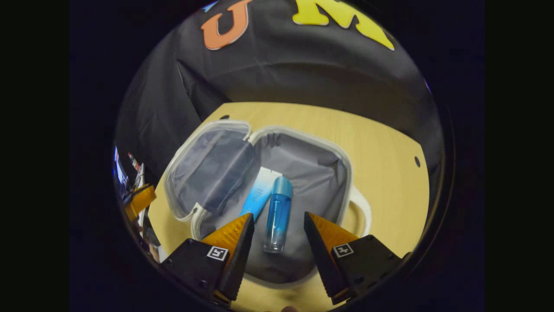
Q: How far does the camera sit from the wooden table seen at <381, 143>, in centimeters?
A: 34.4 cm.
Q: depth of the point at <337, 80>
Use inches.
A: 15.6 in.
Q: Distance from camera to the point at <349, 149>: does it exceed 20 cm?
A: Yes.
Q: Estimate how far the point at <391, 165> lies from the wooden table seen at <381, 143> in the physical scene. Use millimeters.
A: 95 mm.
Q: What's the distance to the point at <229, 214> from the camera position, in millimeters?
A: 262 mm.
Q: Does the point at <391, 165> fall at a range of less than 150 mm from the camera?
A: No.
